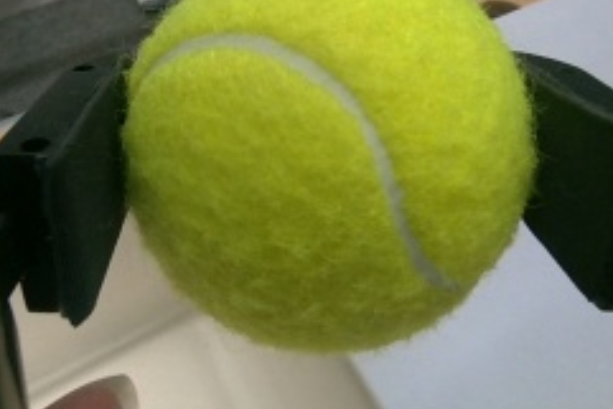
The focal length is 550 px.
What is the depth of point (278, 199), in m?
0.08
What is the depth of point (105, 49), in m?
1.49
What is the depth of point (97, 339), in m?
0.29
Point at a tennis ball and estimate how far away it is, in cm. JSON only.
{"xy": [329, 130], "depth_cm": 7.7}
